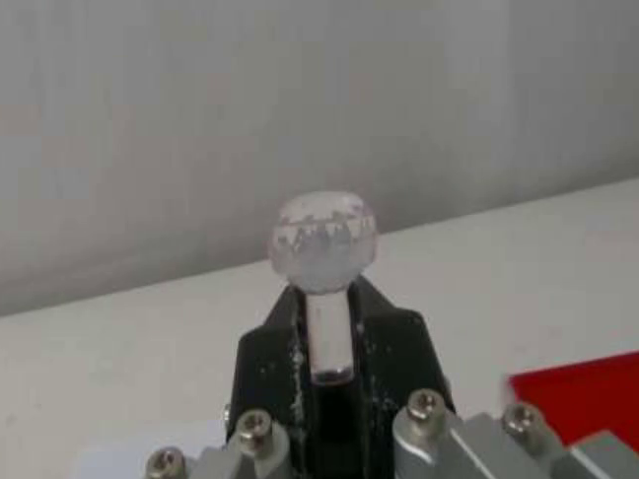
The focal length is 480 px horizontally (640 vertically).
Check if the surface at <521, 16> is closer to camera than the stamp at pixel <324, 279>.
No
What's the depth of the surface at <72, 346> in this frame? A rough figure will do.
Along the camera's viewing axis, the surface at <72, 346> is 402 millimetres out.
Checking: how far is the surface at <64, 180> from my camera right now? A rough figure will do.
From the viewpoint of this photo, the surface at <64, 180> is 491 millimetres away.
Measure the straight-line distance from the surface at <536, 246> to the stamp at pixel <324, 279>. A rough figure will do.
The actual distance between the surface at <536, 246> and the stamp at pixel <324, 279> is close to 348 millimetres.
